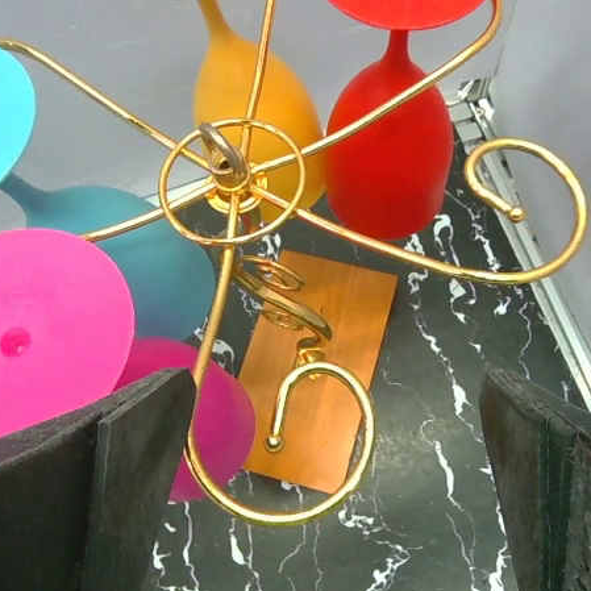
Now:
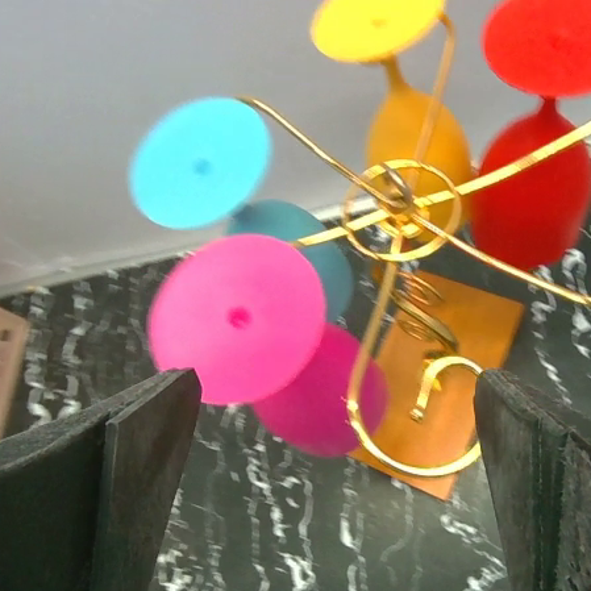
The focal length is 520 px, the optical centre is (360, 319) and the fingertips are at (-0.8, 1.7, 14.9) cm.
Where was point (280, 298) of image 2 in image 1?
[71, 309]
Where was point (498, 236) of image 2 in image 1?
[359, 205]
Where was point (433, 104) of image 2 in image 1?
[263, 46]
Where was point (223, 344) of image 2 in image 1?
out of view
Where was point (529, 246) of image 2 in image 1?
[394, 214]
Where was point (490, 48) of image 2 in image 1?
out of view
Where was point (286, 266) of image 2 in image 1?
[76, 265]
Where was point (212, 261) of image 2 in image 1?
out of view
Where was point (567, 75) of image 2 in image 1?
[418, 3]
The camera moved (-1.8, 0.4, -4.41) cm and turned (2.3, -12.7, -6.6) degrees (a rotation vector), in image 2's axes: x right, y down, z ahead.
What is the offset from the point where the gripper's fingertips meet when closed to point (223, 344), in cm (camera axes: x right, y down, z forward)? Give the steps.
Match in image 1: out of view, so can't triangulate
Depth ≈ 21.3 cm
Right of the camera = (x - centre x) × depth / focal length = (223 - 360) × 21.3 / 520 = -5.6 cm
Down from the camera = (y - centre y) × depth / focal length = (344 - 319) × 21.3 / 520 = 1.0 cm
From the fingertips = (right, down, depth) - fingertips = (-5.6, 1.0, 21.3) - (-0.8, 1.7, 14.9) = (-4.8, -0.7, 6.4) cm
Between the fingers? no
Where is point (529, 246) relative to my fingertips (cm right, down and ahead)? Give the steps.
Match in image 1: (394, 214)
Lens distortion: small
Without the rotation = (394, 214) rotated by (-2.3, 12.7, 6.6) degrees = (524, 243)
Parallax in x = 524 - 529 = -5 px, too small to triangulate
Depth ≈ 34.5 cm
Right of the camera = (x - centre x) × depth / focal length = (529 - 360) × 34.5 / 520 = 11.2 cm
Down from the camera = (y - centre y) × depth / focal length = (246 - 319) × 34.5 / 520 = -4.8 cm
From the fingertips = (right, down, depth) - fingertips = (11.2, -4.8, 34.5) - (-0.8, 1.7, 14.9) = (12.0, -6.5, 19.6) cm
Between the fingers? no
